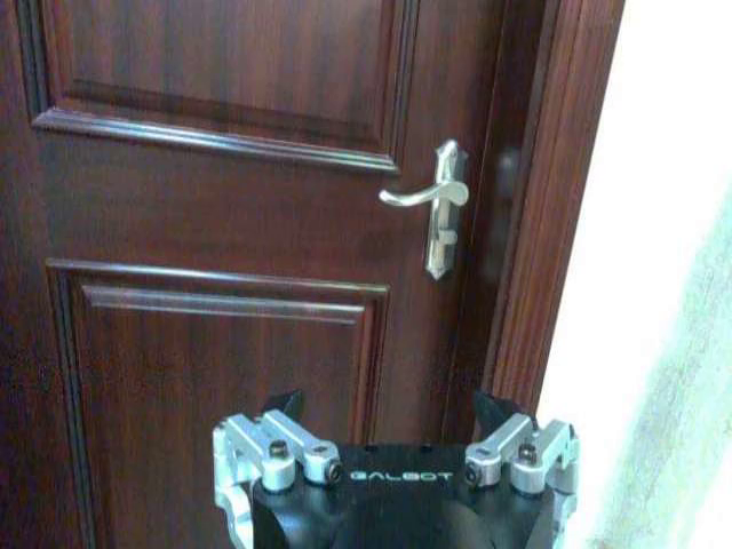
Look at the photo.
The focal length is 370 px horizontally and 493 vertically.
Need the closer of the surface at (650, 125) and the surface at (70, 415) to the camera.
The surface at (650, 125)
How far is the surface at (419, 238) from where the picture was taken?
55.2 centimetres
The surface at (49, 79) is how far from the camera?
45.1 centimetres
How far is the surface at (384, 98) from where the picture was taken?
50.0 centimetres
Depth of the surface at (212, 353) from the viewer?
55.9 centimetres
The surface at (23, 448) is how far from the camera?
56.5 centimetres
